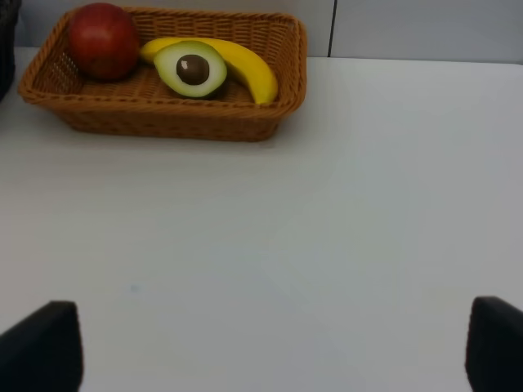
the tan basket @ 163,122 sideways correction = 0.11 m left
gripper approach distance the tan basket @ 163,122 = 0.41 m
